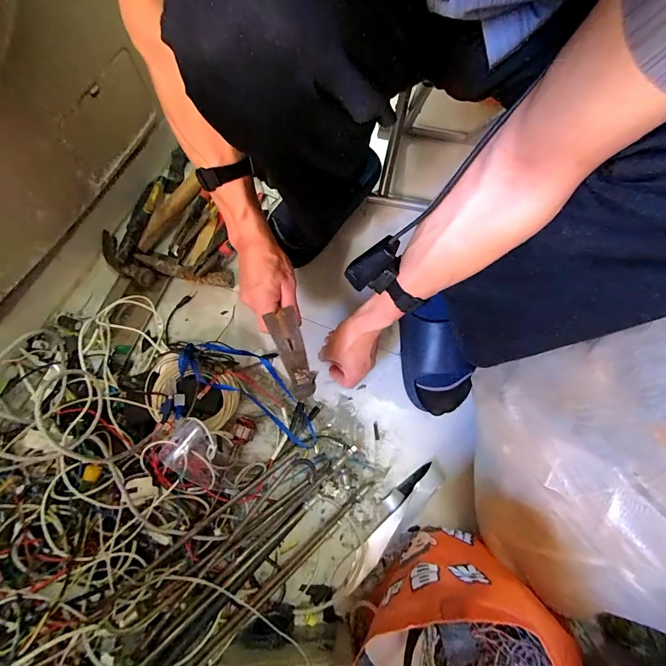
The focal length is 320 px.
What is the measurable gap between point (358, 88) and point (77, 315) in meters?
0.594

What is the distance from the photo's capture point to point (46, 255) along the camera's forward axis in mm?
497

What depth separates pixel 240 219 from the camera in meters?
0.408

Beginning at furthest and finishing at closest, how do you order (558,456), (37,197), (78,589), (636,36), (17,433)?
(17,433), (37,197), (78,589), (558,456), (636,36)

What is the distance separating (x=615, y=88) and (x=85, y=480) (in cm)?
64.8

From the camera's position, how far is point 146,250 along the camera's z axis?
0.593 meters

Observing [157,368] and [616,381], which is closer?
[616,381]

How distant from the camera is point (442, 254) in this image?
31.8cm

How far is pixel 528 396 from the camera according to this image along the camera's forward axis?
0.367 m

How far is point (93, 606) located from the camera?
397 mm

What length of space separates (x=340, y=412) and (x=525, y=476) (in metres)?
0.264

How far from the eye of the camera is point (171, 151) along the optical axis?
2.202 ft

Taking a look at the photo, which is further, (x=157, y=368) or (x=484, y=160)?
(x=157, y=368)

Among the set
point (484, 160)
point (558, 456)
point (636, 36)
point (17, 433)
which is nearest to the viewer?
point (636, 36)

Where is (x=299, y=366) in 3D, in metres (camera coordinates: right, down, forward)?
(-0.040, 0.040, 0.384)

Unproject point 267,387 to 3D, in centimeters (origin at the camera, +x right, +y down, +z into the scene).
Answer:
(-10.8, 9.0, 53.5)

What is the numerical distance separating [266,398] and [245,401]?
0.035m

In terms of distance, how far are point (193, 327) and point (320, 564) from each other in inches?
16.60

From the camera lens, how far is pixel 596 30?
0.174 metres

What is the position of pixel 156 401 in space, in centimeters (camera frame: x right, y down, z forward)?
(-24.8, 9.6, 45.6)

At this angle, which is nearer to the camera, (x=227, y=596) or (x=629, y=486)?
(x=629, y=486)

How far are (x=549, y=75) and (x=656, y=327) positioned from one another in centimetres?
19.3

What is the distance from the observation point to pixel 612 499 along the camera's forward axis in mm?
288
